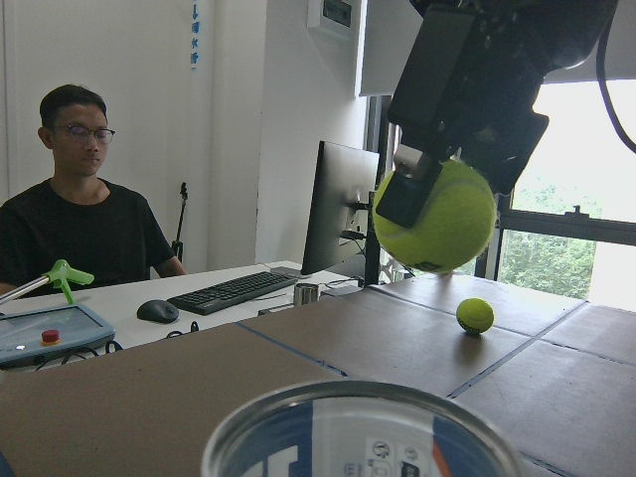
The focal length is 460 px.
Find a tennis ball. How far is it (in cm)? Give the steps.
Location: (475, 315)
Opposite edges: (462, 302), (488, 328)
Size in pixels = √((488 − 462)² + (328 − 302)²) = 37 px
Actual size ≈ 6.6 cm
Distance = focal length × actual size ÷ size in pixels = 460 × 6.6 ÷ 37 = 82.1 cm
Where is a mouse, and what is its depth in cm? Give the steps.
Location: (155, 310)
Opposite edges: (139, 307), (178, 315)
Size in pixels = √((178 − 139)² + (315 − 307)²) = 40 px
Actual size ≈ 9.5 cm
Distance = focal length × actual size ÷ size in pixels = 460 × 9.5 ÷ 40 = 109.2 cm
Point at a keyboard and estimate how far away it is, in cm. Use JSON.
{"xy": [217, 297], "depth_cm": 126.9}
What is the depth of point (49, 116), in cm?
136.1
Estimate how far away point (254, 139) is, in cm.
244.0
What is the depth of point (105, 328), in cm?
96.4
